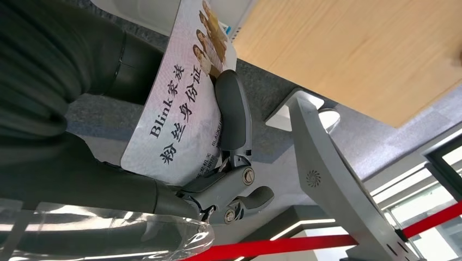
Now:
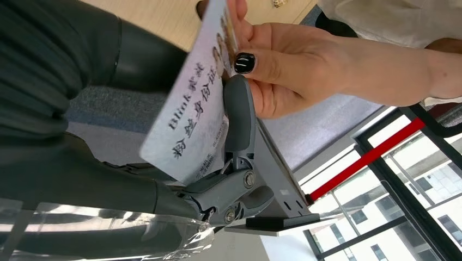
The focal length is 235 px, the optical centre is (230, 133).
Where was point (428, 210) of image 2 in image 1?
out of view
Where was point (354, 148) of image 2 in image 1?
[425, 166]
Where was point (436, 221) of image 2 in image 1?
out of view
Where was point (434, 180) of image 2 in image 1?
out of view
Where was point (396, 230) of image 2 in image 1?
out of view
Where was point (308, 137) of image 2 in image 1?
[372, 154]
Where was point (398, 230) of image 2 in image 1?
out of view
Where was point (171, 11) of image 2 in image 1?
[366, 64]
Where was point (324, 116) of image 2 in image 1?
[394, 133]
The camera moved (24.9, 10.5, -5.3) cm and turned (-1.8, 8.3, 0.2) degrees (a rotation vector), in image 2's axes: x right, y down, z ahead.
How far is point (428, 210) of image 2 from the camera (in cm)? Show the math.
Same point in image 1: out of view, so can't triangulate
Depth ≈ 267.2 cm
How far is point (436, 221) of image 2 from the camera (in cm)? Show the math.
Same point in image 1: out of view, so can't triangulate
Depth ≈ 259.1 cm
